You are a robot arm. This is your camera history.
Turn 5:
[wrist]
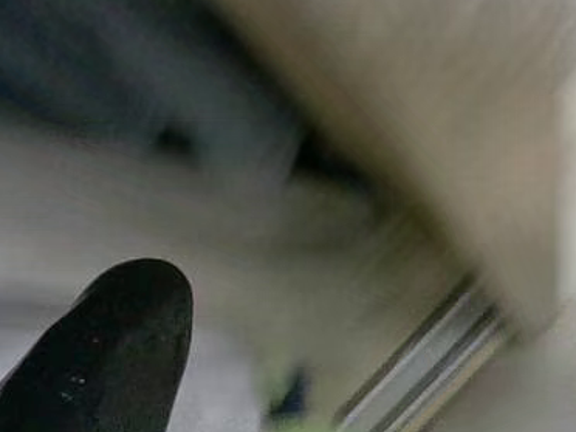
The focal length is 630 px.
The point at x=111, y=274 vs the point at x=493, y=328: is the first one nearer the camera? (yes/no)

yes

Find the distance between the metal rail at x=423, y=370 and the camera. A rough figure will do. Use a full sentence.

In this image, the depth of the metal rail at x=423, y=370 is roughly 59 centimetres.

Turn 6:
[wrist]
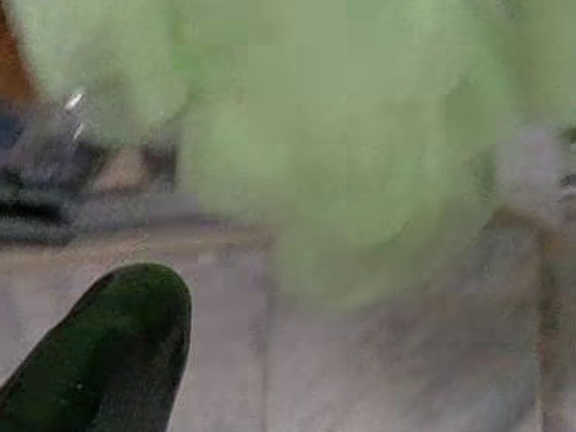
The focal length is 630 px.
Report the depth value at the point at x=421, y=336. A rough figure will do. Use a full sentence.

The camera sees the point at x=421, y=336 at a depth of 65 centimetres.

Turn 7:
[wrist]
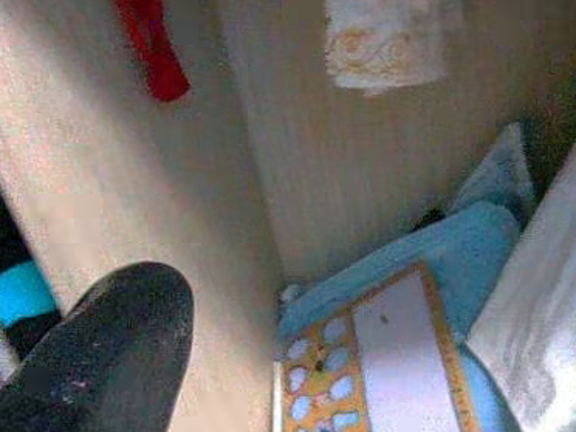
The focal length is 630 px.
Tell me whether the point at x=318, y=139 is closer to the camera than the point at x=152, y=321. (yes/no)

no

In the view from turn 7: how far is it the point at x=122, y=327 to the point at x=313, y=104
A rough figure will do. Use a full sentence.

Measured in 3D, the distance from the point at x=122, y=327 to the point at x=313, y=104 is 60 centimetres.

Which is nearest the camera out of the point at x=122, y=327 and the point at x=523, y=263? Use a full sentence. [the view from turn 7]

For the point at x=122, y=327 versus the point at x=523, y=263, closer to the camera is the point at x=122, y=327.

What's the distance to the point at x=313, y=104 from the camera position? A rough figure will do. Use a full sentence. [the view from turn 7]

The depth of the point at x=313, y=104 is 67 centimetres.

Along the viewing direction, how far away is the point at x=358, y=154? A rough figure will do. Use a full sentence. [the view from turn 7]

The point at x=358, y=154 lies at roughly 68 centimetres from the camera.

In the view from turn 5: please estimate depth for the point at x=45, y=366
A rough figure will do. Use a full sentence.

Relative to the camera, the point at x=45, y=366 sits at a depth of 7 centimetres.

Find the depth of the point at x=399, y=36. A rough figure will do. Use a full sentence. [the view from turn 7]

The point at x=399, y=36 lies at roughly 43 centimetres from the camera.

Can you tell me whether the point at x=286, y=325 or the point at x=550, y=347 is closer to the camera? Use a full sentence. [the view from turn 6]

From the camera's viewpoint, the closer of the point at x=286, y=325 and the point at x=550, y=347 is the point at x=550, y=347.

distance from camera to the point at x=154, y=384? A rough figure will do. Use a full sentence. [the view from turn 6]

The point at x=154, y=384 has a depth from the camera of 8 centimetres.

